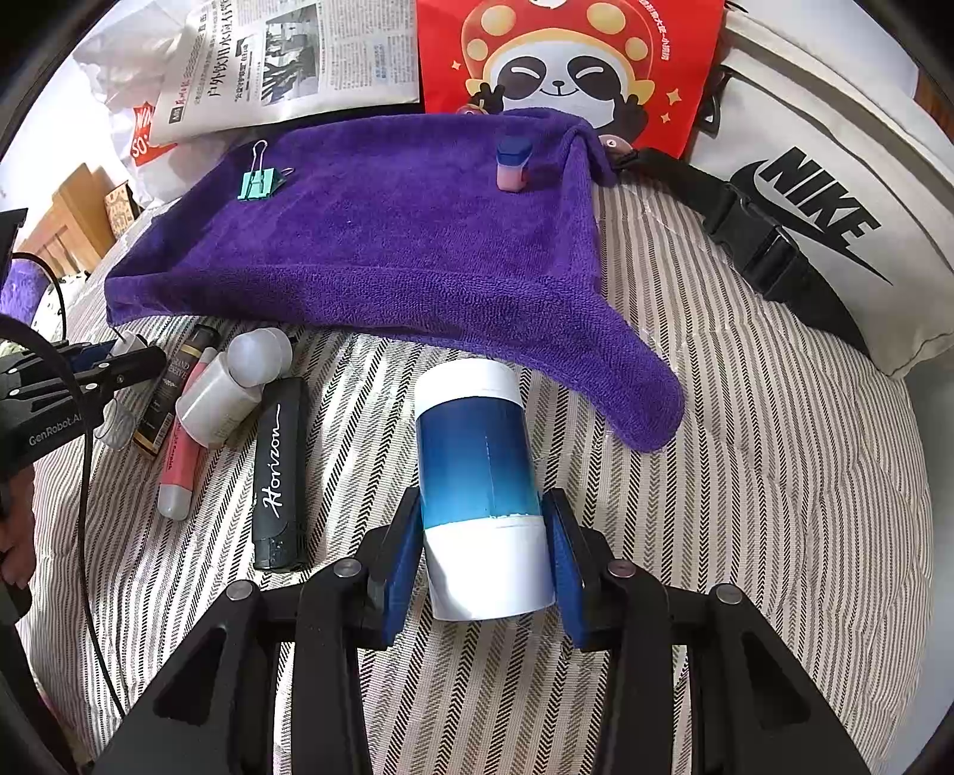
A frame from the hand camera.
Toward the purple cloth at (389, 232), the pink tube at (177, 480) must move in the image in this vertical direction: up.
The horizontal direction the blue-and-white tube at (485, 534) must move in the image to reach the pink tube at (177, 480) is left.
For the purple cloth at (389, 232) to get to the pink tube at (177, 480), it must be dragged across the image to the left.
the pink tube at (177, 480) is the destination; in depth from the camera, the purple cloth at (389, 232) goes closer
the on-screen vertical direction for getting the blue-and-white tube at (485, 534) to the purple cloth at (389, 232) is up
In terms of distance from the viewer, the blue-and-white tube at (485, 534) is, compared with the purple cloth at (389, 232), closer.
